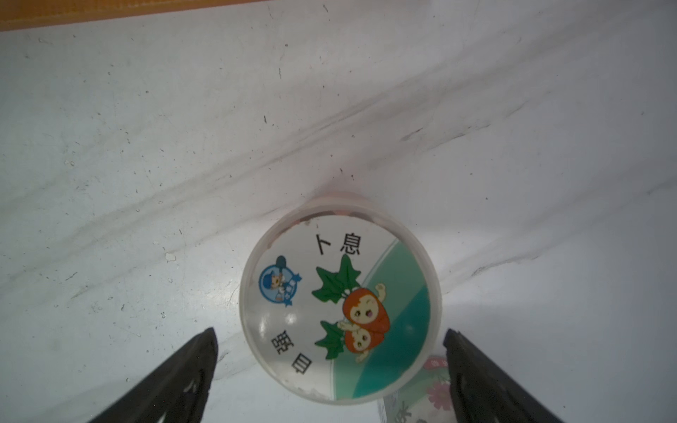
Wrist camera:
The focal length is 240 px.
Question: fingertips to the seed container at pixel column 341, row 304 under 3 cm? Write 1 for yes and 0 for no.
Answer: 1

